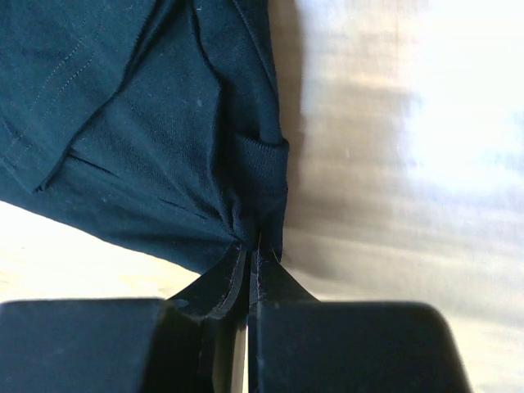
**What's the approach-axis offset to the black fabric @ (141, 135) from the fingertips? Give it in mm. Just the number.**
34

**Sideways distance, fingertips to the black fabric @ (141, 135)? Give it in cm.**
left by 5.0

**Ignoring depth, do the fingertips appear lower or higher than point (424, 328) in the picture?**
higher

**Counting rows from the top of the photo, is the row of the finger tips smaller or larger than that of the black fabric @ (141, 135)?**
larger

